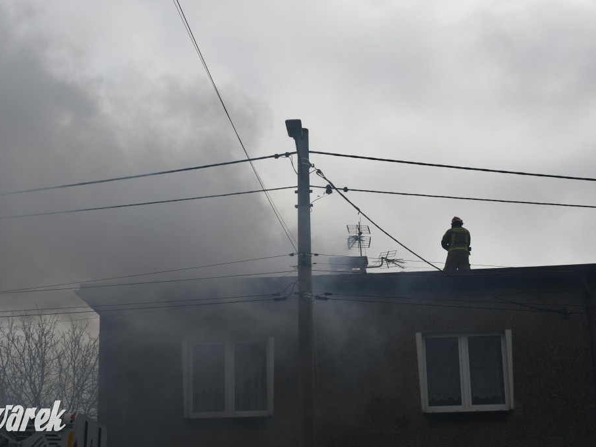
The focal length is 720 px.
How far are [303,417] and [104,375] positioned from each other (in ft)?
14.0

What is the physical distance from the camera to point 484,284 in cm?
1061

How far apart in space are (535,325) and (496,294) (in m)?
0.70

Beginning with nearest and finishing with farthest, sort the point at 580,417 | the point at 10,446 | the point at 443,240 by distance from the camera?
the point at 10,446 → the point at 580,417 → the point at 443,240

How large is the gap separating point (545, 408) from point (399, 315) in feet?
7.79

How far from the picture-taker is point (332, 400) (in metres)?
10.4

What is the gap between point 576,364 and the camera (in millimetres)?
10239

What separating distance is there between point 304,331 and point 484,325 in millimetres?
3562

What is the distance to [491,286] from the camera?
10611 millimetres

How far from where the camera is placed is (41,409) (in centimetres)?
872

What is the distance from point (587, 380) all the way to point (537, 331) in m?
0.92

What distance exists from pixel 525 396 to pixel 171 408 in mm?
5112

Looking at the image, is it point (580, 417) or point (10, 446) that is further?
point (580, 417)

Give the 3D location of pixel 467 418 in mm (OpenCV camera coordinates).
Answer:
(2380, 2734, 10140)

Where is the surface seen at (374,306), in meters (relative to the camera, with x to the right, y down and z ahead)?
(1.13, 1.23, 10.75)

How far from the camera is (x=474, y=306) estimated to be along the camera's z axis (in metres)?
10.6

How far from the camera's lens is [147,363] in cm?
1090

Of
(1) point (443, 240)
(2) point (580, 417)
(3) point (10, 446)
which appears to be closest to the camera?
(3) point (10, 446)

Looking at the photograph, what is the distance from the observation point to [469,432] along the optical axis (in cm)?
1010

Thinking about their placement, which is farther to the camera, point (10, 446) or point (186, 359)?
point (186, 359)

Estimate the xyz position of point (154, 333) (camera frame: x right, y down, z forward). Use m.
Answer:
(-2.18, 1.68, 10.98)

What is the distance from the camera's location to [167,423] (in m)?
10.6
